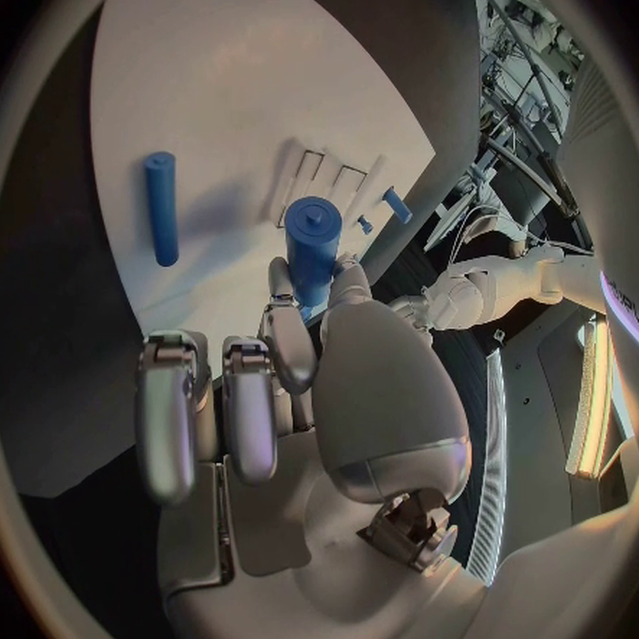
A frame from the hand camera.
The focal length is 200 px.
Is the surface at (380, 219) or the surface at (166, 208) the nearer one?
the surface at (166, 208)
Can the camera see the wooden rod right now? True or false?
false
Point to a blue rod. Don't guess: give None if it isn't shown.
(162, 209)
